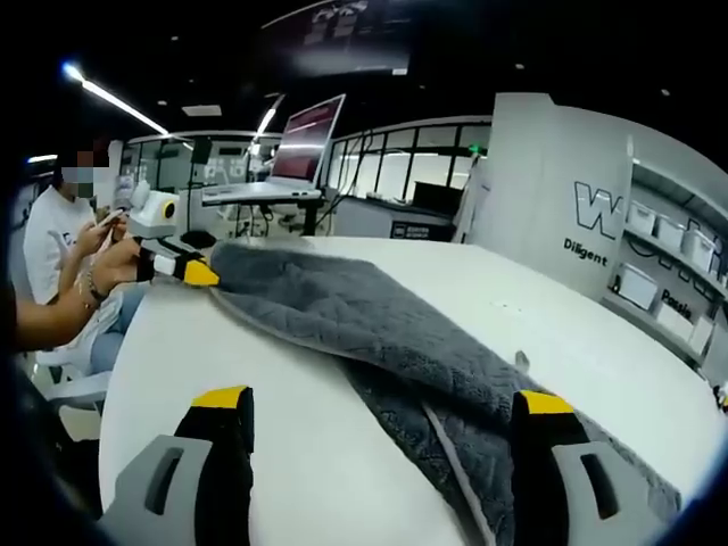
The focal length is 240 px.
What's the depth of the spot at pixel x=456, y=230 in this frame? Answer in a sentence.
The camera is 2.57 m from the spot at pixel x=456, y=230.
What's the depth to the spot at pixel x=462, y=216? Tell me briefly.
2.47 m from the camera.
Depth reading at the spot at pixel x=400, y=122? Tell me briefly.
Around 4.17 m.
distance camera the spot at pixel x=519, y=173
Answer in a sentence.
It's 2.15 m away.
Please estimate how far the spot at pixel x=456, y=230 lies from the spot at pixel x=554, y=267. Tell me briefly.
Straight line: 1.19 m.
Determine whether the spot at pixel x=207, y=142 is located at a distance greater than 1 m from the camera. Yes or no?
Yes
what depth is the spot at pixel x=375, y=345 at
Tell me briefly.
0.19 m from the camera.
